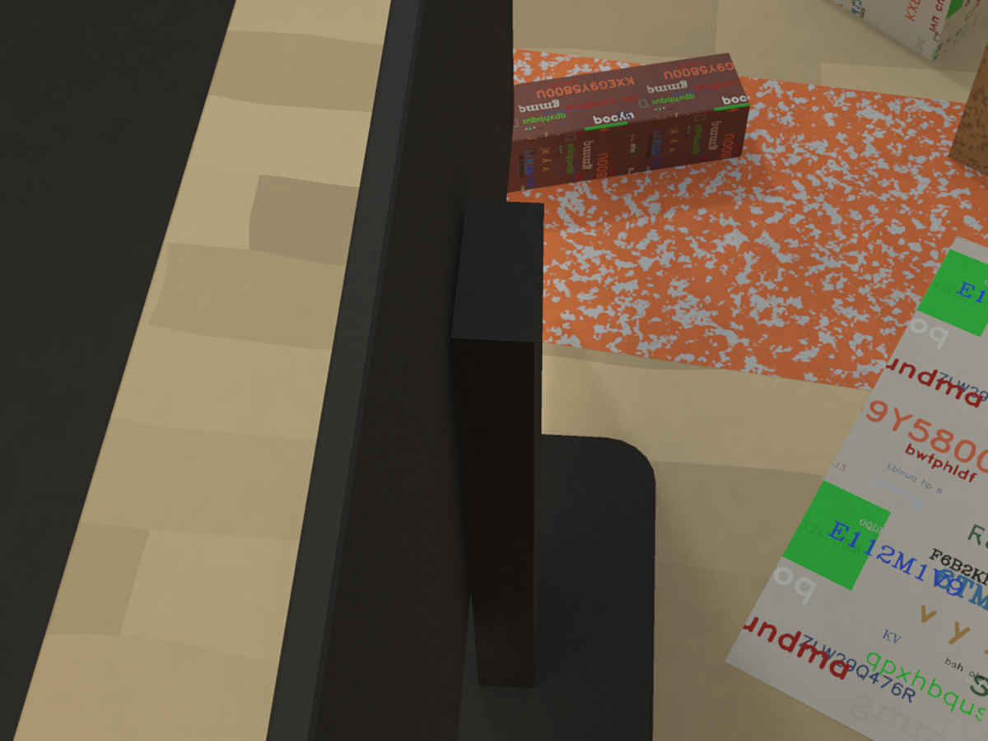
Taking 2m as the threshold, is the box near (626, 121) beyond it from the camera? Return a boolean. False
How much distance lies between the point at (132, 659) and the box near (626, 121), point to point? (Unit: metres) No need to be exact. 0.39
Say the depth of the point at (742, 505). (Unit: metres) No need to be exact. 0.71
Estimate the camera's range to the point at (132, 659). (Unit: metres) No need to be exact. 0.67
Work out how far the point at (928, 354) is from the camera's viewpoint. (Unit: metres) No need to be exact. 0.76
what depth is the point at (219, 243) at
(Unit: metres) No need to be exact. 0.82
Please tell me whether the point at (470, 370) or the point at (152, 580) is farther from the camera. point at (152, 580)
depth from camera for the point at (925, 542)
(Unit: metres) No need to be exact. 0.70
